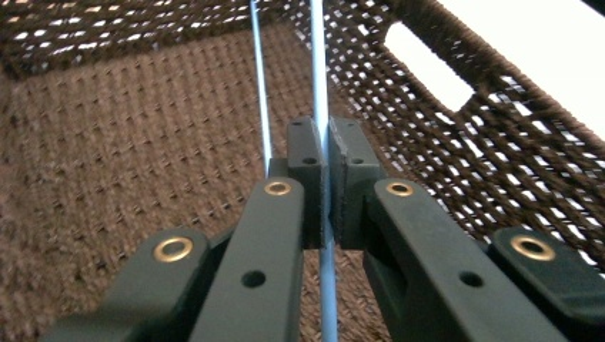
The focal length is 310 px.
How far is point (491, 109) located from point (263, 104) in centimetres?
17.2

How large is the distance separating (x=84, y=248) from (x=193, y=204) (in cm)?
6.7

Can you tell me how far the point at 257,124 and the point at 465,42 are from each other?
16.1 cm

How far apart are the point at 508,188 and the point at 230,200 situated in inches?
7.34

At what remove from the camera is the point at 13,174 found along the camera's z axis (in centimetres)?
18.9

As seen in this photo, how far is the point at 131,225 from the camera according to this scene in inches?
7.79

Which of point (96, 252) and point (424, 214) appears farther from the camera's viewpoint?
point (96, 252)

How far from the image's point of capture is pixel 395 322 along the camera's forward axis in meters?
0.070

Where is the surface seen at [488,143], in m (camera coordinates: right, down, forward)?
(0.121, -0.018, 0.200)

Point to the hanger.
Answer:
[324,86]

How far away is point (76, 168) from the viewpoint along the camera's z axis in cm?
21.0

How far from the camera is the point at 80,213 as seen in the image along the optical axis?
195 mm

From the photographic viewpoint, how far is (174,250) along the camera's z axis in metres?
0.065

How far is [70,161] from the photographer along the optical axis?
21.1 centimetres

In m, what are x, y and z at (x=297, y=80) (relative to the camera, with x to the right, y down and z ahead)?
(-0.005, -0.087, 0.296)

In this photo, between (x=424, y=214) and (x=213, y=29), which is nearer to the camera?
(x=424, y=214)

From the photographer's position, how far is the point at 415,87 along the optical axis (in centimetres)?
23.3

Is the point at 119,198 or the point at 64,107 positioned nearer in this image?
the point at 119,198
